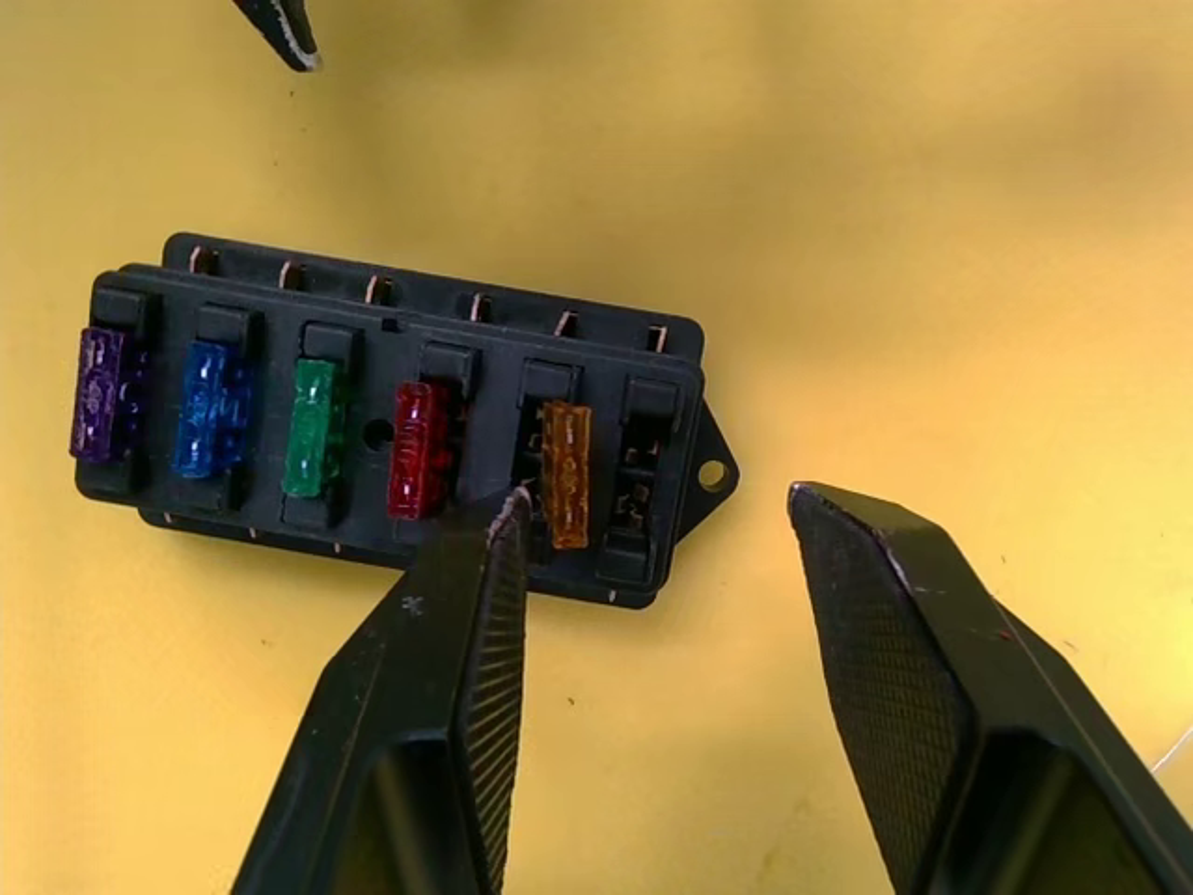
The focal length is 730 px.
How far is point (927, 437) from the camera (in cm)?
13.5
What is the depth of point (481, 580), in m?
0.07
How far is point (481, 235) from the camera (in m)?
0.14
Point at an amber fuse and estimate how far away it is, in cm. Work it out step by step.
Location: (565, 474)
Edges: (566, 403), (566, 549)
Size in the image = 549 - 403 = 146 px
Physical size ~ 2.3 cm
Distance from the camera = focal length * physical size / size in the image = 730 * 2.3 / 146 = 11.5 cm
